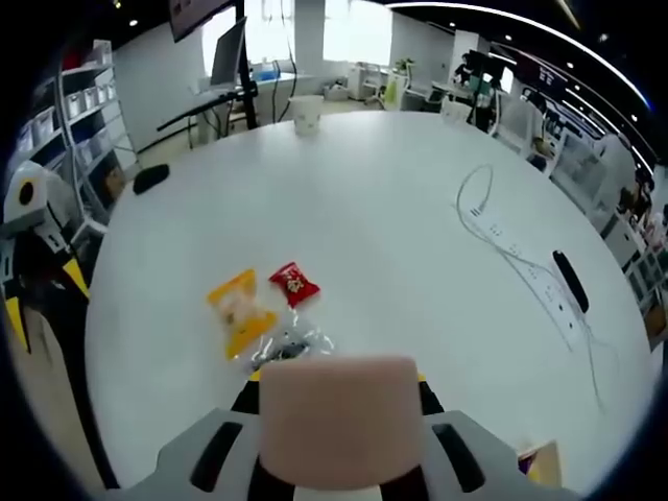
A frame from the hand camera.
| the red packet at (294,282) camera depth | 7 inches |
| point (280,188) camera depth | 12 inches |
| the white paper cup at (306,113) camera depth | 15 inches |
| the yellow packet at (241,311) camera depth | 6 inches |
